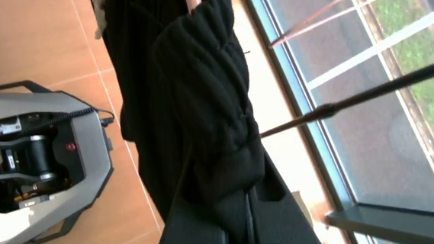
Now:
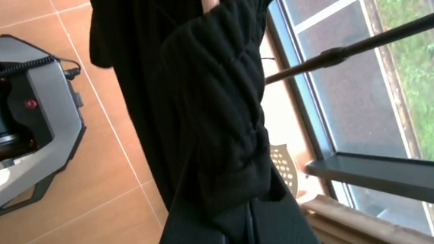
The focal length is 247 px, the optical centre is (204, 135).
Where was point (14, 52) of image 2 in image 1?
[63, 104]
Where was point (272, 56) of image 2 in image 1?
[287, 108]
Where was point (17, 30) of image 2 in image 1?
[68, 86]
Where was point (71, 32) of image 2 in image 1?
[109, 88]
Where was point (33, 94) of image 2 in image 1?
[73, 138]
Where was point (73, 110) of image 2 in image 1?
[104, 154]
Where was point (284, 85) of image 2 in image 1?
[297, 132]
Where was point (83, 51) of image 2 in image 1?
[117, 103]
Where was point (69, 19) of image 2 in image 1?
[108, 77]
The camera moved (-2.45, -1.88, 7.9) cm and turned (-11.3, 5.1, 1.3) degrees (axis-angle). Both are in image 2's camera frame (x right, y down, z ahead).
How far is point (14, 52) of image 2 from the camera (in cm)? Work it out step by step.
In image 1: (63, 104)
Lens distortion: small
Corrected for the turn = (63, 104) rotated by (11.3, -5.1, -1.3) degrees = (23, 53)
Shift in x = 23 − 14 = 9 px, too small to triangulate
Estimated depth ≈ 76.2 cm
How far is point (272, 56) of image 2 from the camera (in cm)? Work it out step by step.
In image 1: (287, 108)
Lens distortion: small
Corrected for the turn = (287, 108) rotated by (11.3, -5.1, -1.3) degrees = (265, 57)
Shift in x = 265 − 272 = -7 px, too small to triangulate
Estimated depth ≈ 139.9 cm
